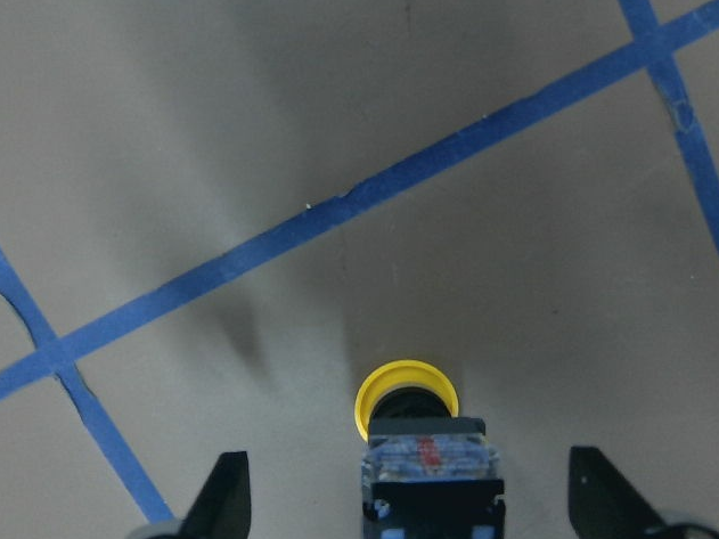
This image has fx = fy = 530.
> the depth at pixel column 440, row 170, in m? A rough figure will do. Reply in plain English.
The camera sees pixel column 440, row 170 at a depth of 0.19 m.
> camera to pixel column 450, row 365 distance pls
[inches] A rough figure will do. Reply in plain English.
In camera coordinates, pixel column 450, row 365 has a depth of 8 in.
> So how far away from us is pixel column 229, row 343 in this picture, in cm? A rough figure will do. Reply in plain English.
From the viewpoint of this photo, pixel column 229, row 343 is 20 cm away.
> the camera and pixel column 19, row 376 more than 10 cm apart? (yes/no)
Yes.
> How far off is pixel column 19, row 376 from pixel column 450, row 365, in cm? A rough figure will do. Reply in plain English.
Pixel column 450, row 365 and pixel column 19, row 376 are 16 cm apart.
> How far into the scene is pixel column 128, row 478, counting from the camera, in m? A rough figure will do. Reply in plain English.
Looking through the camera, pixel column 128, row 478 is about 0.21 m away.
